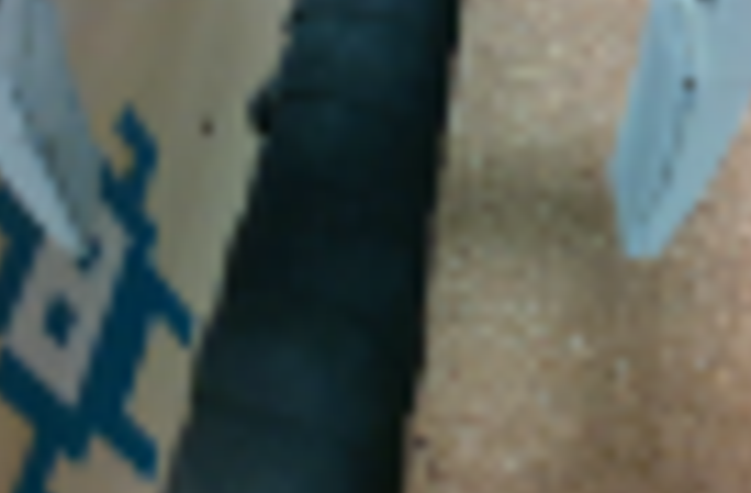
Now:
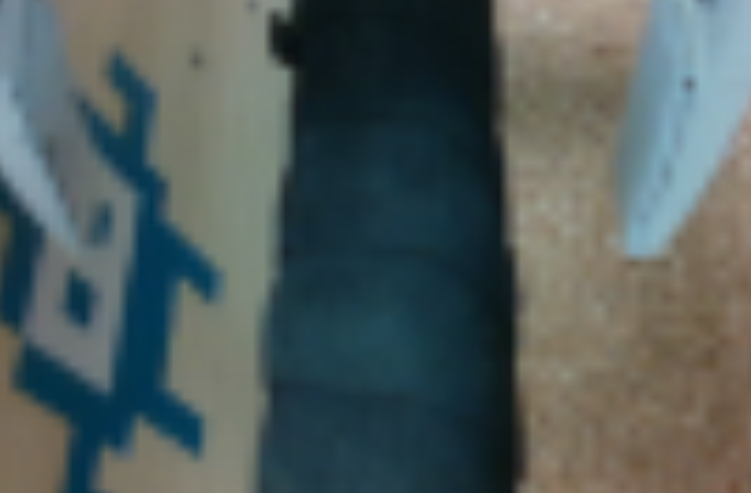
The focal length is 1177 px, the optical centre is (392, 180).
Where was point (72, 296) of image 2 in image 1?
[53, 317]
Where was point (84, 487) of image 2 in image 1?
[38, 488]
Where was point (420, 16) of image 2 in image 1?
[375, 104]
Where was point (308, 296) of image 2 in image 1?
[236, 324]
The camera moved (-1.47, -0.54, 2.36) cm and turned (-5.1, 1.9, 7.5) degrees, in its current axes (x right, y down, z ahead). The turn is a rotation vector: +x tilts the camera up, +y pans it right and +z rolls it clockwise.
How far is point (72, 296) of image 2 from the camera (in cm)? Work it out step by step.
In image 1: (53, 317)
Lens distortion: small
With the camera's turn undone = (53, 317) rotated by (5.1, -1.9, -7.5) degrees = (27, 258)
Shift in x = 27 - 72 = -45 px
Pixels from centre = 27 - 392 = -365 px
Depth = (focal length * move right - pixels from centre * move ahead) / shift = (1177 * (-1.47) - (-365) * 2.36) / (-45) = (-1730.19 - (-861.4)) / (-45) = -868.79 / (-45) = 19.3 cm
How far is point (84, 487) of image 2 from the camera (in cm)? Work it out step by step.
In image 1: (38, 488)
Lens distortion: small
With the camera's turn undone = (38, 488) rotated by (5.1, -1.9, -7.5) degrees = (39, 426)
Shift in y = 426 - 487 = -61 px
Pixels from centre = 426 - 180 = 246 px
Depth = (focal length * move down - pixels from centre * move ahead) / shift = (1177 * (-0.54) - 246 * 2.36) / (-61) = (-635.58 - 580.56) / (-61) = -1216.14 / (-61) = 19.9 cm
